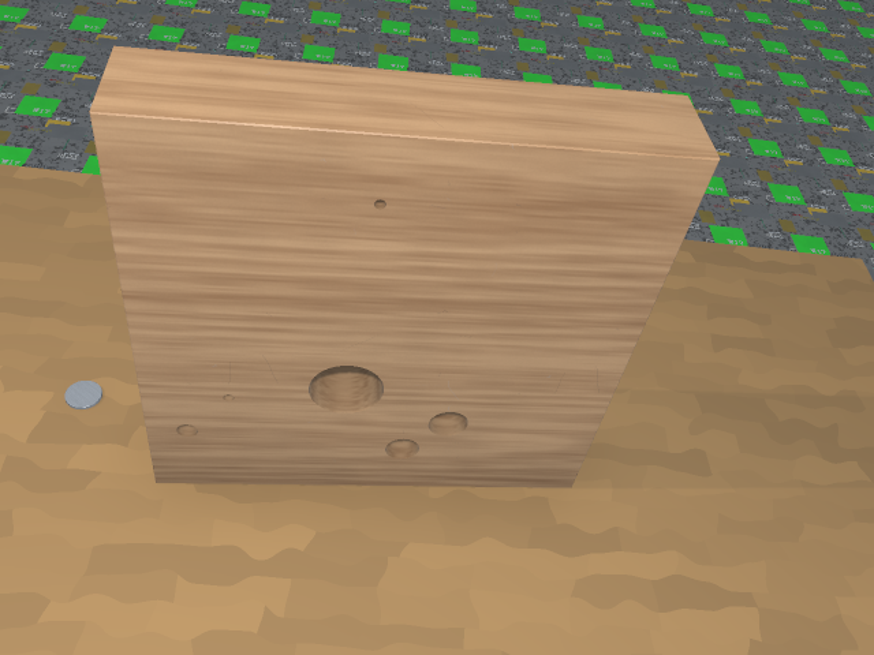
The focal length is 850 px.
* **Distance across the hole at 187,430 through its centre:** 0.4 in
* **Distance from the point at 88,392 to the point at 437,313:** 8.5 in
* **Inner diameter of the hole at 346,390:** 1.3 in
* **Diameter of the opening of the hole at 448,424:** 0.7 in
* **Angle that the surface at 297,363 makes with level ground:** 90 degrees
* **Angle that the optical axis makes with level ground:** 45 degrees
